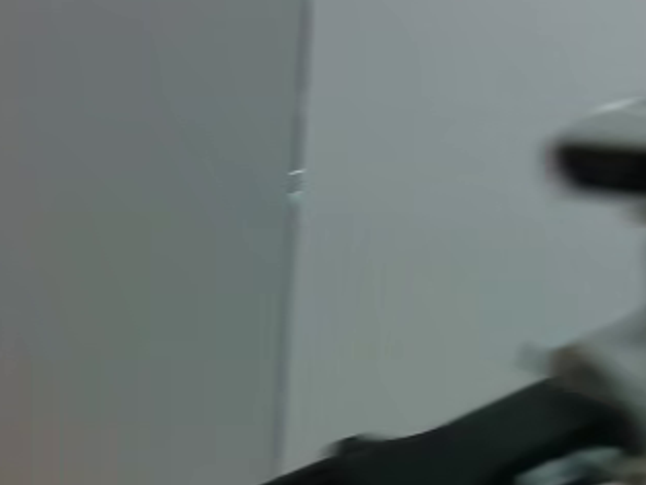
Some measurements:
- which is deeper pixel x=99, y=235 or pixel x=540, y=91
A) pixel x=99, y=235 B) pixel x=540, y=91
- B) pixel x=540, y=91
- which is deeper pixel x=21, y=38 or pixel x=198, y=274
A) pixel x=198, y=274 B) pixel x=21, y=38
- A) pixel x=198, y=274
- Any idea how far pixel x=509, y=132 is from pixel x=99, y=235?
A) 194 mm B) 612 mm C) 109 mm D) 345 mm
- D) 345 mm
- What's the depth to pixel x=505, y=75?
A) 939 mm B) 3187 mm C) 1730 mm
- A) 939 mm
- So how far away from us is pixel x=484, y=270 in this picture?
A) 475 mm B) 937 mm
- B) 937 mm
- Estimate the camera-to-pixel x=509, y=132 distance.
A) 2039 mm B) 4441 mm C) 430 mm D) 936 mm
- D) 936 mm
